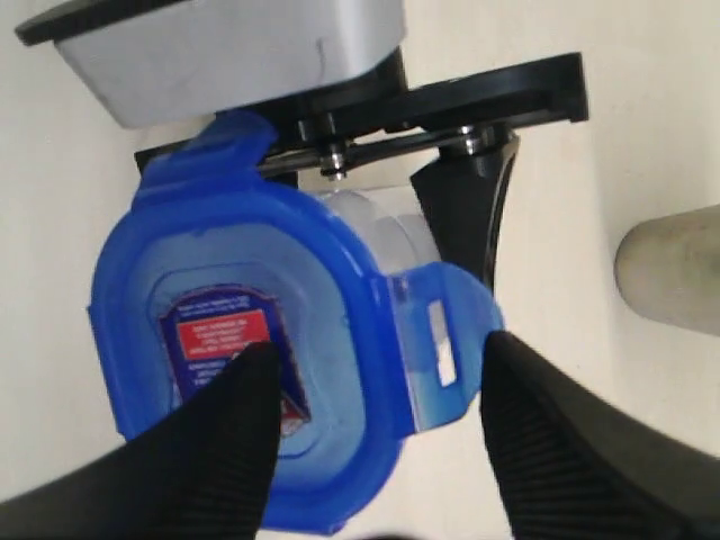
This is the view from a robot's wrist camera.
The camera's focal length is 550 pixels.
Which is closer: pixel (51, 214), pixel (638, 360)?
=> pixel (51, 214)
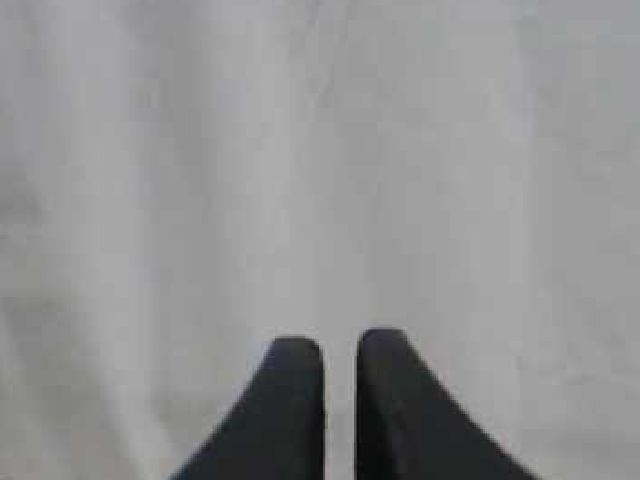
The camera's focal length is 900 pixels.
Which is closer: pixel (367, 114), pixel (84, 365)?
=> pixel (367, 114)
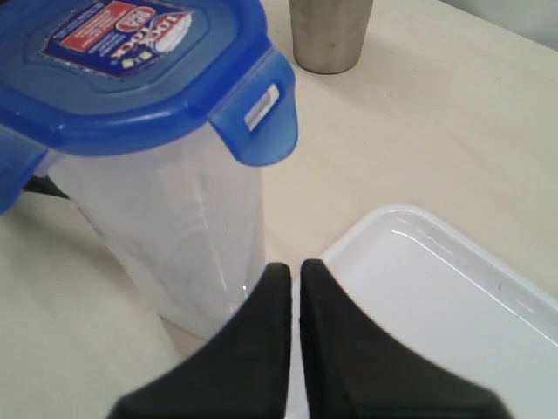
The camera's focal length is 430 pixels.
Which is closer: pixel (61, 86), pixel (85, 271)?
=> pixel (61, 86)
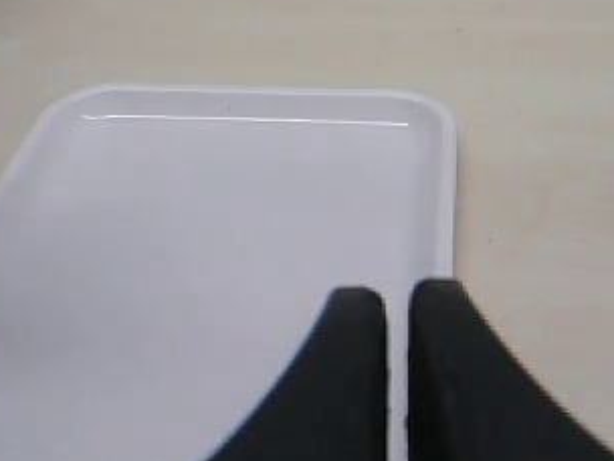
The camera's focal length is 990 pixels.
Which is closer: pixel (469, 79), pixel (344, 221)?
=> pixel (344, 221)
